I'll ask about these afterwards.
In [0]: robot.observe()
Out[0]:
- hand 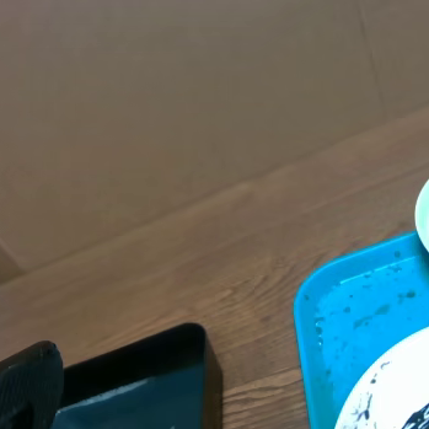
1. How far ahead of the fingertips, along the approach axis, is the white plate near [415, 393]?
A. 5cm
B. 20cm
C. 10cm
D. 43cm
C.
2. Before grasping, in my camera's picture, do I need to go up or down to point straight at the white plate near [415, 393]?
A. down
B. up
A.
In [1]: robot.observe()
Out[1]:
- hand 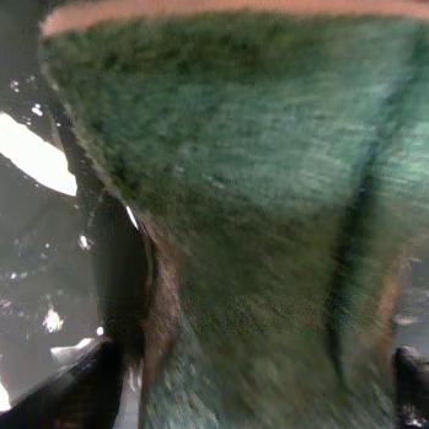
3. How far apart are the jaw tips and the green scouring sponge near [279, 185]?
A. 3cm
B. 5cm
B.
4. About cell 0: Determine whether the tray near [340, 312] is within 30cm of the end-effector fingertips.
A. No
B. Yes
B.
